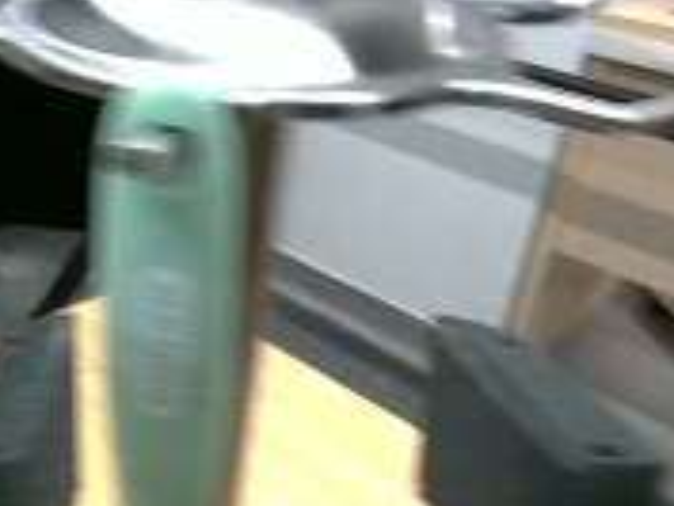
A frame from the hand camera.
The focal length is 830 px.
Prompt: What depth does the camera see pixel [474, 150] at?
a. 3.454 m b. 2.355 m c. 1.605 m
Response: c. 1.605 m

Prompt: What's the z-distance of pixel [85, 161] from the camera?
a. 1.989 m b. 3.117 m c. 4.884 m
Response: a. 1.989 m

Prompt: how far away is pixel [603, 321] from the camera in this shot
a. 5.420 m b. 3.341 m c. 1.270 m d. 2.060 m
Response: d. 2.060 m

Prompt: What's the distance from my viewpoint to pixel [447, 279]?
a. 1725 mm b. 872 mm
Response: a. 1725 mm

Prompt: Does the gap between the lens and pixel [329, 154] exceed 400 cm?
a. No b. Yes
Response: a. No

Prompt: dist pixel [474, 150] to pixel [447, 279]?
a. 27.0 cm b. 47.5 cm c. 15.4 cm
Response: a. 27.0 cm

